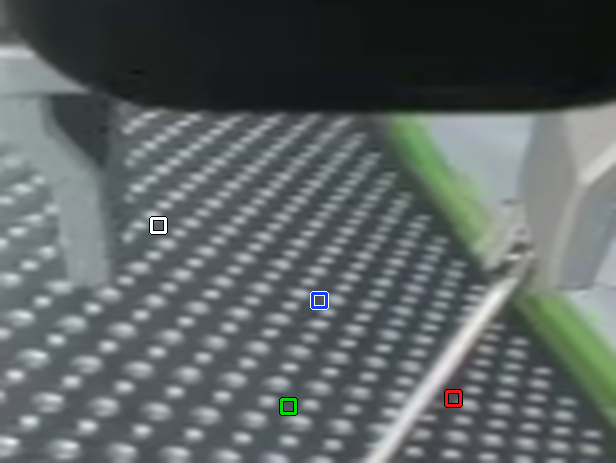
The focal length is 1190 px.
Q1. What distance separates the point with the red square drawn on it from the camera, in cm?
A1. 50 cm

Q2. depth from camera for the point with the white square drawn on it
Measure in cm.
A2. 50 cm

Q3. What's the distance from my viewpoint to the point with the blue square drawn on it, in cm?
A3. 52 cm

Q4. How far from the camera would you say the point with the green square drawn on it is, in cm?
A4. 44 cm

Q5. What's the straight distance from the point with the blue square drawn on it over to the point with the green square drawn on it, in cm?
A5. 9 cm

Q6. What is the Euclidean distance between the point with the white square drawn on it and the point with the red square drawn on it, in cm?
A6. 14 cm

